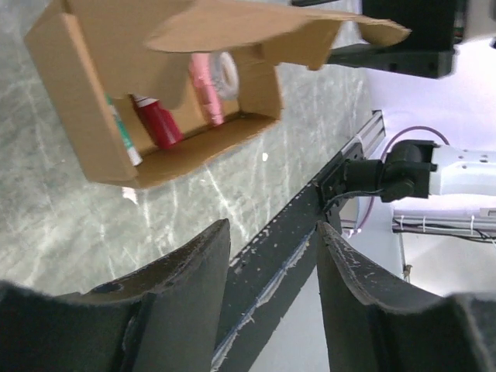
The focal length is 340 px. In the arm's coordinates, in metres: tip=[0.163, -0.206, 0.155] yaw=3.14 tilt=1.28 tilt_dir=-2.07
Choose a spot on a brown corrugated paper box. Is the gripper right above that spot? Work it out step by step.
Brown corrugated paper box: pixel (111, 46)
Where the gripper would land: (94, 224)
Gap right in the picture ≈ -0.034 m (as if seen from straight overhead; perspective puts the point's pixel right of the landing spot)
Gap up in the picture ≈ 0.092 m
Picture right, in the arm's axes = (cos(yaw), sin(yaw)) = (cos(3.14), sin(3.14)) = (-1.000, 0.002)
Picture up, in the arm's axes = (-sin(yaw), cos(yaw)) = (-0.002, -1.000)
Move = gap right * picture right + gap up * picture up = -0.034 * (-1.000, 0.002) + 0.092 * (-0.002, -1.000) = (0.034, -0.092) m
Goal = tip + move = (0.163, -0.206) + (0.034, -0.092) = (0.197, -0.298) m
Length of the move = sqrt(0.034^2 + (-0.092)^2) = 0.098 m
Lined up (within 0.02 m)? 0.098 >= 0.02, so no
